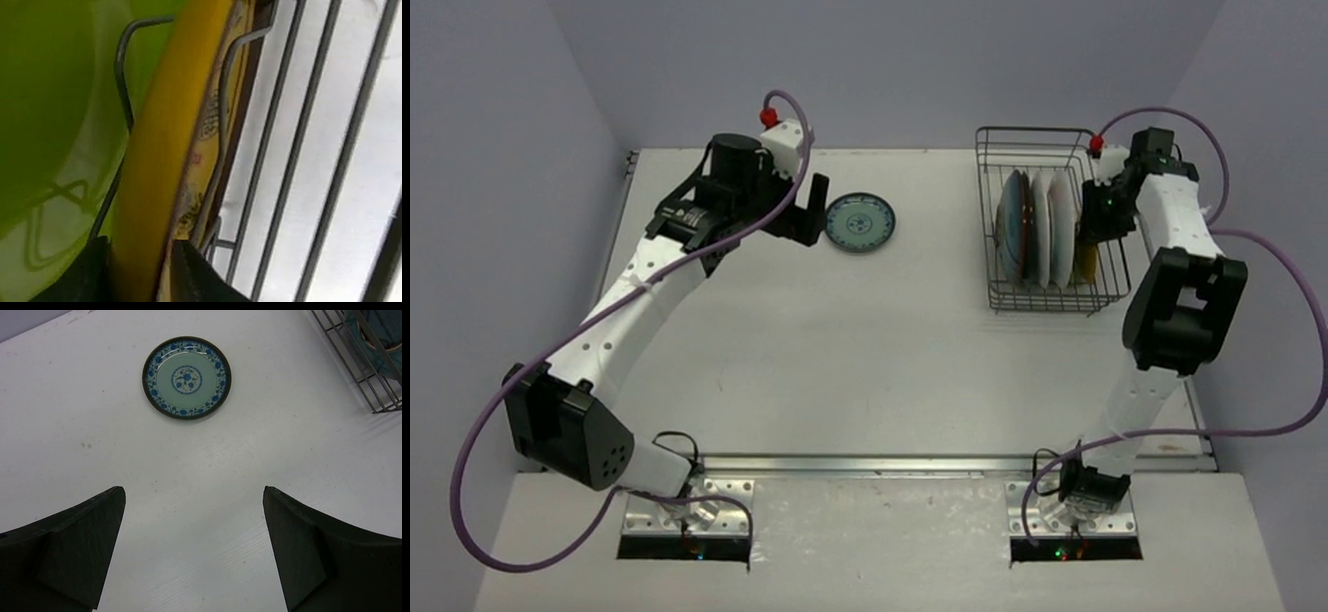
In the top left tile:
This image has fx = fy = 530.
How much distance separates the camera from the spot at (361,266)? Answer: 0.270 meters
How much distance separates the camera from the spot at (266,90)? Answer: 0.238 meters
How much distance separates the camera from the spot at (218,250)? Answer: 0.263 meters
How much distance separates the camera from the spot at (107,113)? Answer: 0.186 meters
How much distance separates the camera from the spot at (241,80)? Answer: 0.219 meters
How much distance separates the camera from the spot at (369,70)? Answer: 0.236 meters
